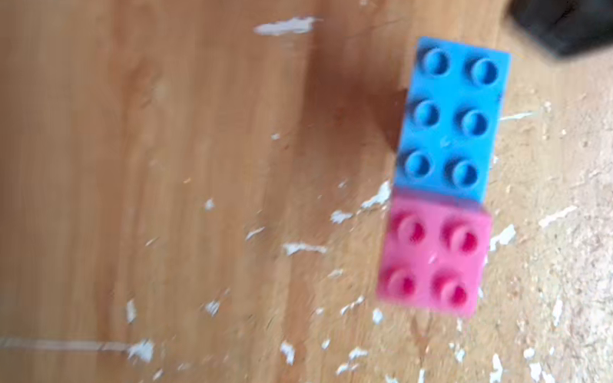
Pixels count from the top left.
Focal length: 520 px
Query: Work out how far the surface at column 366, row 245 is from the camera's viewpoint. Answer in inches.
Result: Approximately 10.3 in
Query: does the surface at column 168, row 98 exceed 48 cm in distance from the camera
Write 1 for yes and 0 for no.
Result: 0
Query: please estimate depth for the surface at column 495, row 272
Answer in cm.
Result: Approximately 25.2 cm
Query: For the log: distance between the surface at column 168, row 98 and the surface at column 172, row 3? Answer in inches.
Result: Approximately 1.7 in
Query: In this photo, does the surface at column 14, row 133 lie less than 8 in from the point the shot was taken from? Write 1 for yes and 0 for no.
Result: 0
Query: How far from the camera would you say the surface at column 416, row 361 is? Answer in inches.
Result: Approximately 10.5 in
